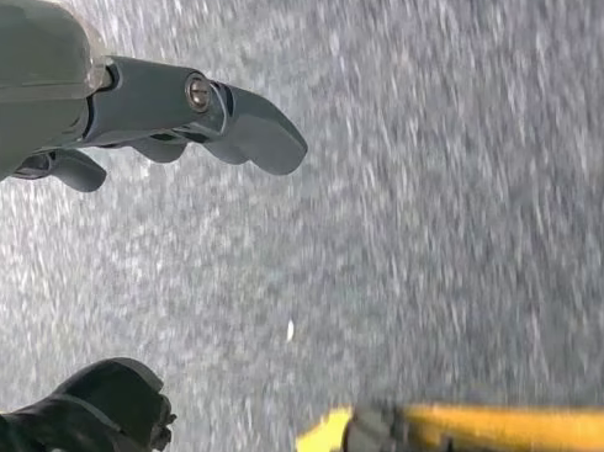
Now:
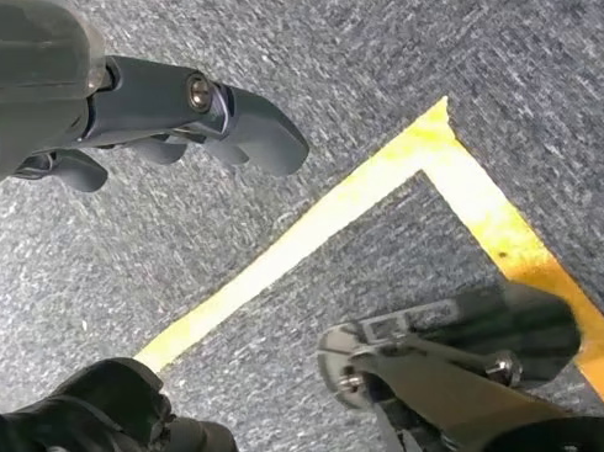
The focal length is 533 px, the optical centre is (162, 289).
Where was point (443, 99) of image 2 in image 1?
out of view
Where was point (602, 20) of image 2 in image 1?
out of view
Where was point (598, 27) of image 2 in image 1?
out of view
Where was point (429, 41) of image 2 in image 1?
out of view
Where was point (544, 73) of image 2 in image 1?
out of view
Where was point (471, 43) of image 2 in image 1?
out of view
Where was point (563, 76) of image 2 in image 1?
out of view
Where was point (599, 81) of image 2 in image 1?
out of view
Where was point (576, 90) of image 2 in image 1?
out of view
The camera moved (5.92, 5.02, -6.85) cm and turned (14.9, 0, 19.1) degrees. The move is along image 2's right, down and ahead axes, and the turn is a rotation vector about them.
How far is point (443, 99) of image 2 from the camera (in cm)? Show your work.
Match in image 1: out of view, so can't triangulate
Depth by eye ~ 21.8 cm
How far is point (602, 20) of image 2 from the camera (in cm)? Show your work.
Match in image 1: out of view, so can't triangulate
Depth by eye ~ 18.1 cm
